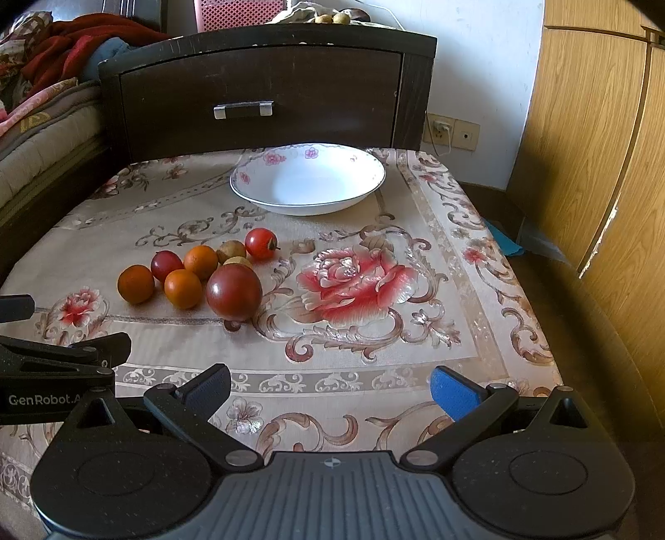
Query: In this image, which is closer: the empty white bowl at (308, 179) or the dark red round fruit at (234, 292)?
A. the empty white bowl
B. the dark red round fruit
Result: B.
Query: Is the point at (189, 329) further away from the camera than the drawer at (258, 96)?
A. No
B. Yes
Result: A.
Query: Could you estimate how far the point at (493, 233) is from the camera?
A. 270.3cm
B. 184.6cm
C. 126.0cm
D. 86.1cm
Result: D.
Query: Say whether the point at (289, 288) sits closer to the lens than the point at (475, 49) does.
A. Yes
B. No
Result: A.
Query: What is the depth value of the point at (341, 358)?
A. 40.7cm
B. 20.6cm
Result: B.
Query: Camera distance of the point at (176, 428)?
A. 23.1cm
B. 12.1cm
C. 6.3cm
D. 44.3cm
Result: C.
